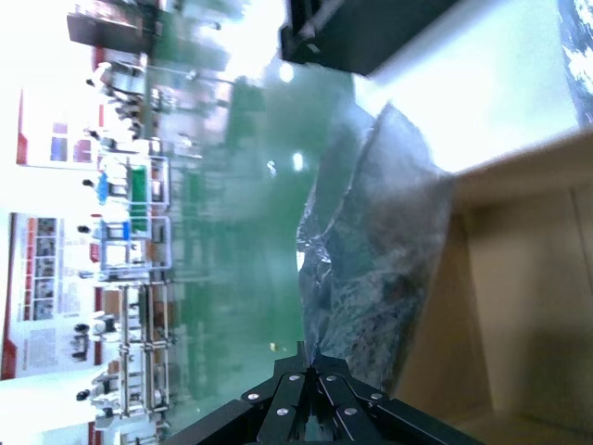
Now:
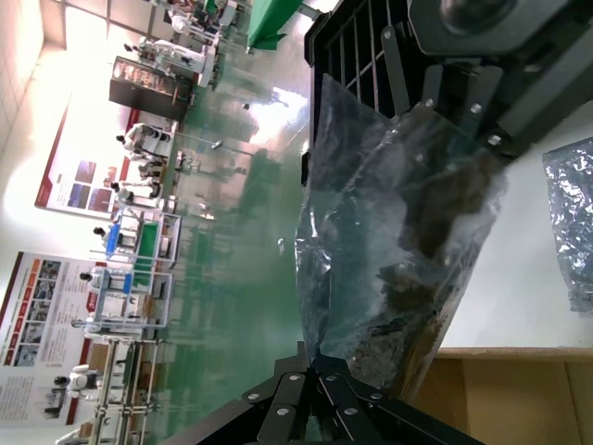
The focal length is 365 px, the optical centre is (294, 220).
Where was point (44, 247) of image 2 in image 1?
[36, 206]
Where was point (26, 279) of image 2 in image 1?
[25, 239]
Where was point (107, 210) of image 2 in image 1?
[90, 161]
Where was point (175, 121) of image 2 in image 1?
[144, 54]
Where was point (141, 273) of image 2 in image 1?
[138, 219]
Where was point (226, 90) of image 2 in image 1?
[194, 13]
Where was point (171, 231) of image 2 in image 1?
[161, 174]
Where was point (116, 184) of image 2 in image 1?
[95, 132]
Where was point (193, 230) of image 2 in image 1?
[182, 170]
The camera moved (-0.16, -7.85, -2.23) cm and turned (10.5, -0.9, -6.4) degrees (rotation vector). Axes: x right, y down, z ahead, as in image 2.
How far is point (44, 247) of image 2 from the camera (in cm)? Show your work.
In image 1: (36, 206)
Lens distortion: small
Corrected for the turn = (36, 206) rotated by (-10.5, 0.9, 6.4) degrees = (43, 245)
Shift in y = 245 - 247 = -2 px, too small to triangulate
Depth by eye ~ 646.1 cm
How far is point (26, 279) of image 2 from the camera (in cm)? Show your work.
In image 1: (25, 239)
Lens distortion: small
Corrected for the turn = (25, 239) rotated by (-10.5, 0.9, 6.4) degrees = (25, 276)
Shift in y = 276 - 279 = -3 px, too small to triangulate
Depth by eye ~ 626.4 cm
